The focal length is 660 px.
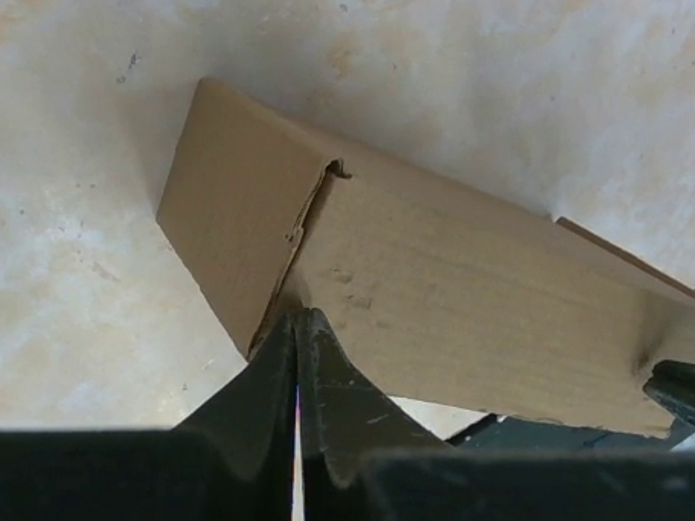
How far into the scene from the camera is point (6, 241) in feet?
0.652

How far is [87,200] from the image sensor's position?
206 millimetres

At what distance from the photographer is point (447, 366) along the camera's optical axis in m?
0.177

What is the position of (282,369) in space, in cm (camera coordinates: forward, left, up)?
(10.6, 1.1, -1.7)

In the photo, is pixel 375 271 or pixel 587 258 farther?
pixel 587 258

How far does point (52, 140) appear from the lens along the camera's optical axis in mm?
193

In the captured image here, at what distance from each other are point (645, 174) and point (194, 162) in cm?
23.6

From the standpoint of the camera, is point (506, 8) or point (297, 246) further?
point (506, 8)

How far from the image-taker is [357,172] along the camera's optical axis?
15.3 cm

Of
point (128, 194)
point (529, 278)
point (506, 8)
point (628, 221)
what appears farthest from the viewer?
point (628, 221)

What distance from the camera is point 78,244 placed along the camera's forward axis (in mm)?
211

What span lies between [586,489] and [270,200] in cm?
12.8

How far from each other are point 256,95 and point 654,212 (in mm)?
231

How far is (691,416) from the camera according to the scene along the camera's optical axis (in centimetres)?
21.1

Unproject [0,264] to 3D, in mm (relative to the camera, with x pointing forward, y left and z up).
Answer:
(201, 110, -1)

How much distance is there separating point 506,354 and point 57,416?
159 millimetres

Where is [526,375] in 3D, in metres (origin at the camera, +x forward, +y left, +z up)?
(0.194, -0.051, -0.033)

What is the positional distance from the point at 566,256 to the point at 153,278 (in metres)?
0.136

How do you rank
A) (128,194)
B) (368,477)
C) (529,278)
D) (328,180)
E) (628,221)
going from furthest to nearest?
(628,221) → (128,194) → (529,278) → (328,180) → (368,477)

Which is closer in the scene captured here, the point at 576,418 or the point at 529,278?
the point at 529,278

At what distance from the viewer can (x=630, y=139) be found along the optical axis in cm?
31.7

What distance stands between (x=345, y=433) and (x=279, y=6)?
0.166 metres

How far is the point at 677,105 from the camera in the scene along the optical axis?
1.063ft
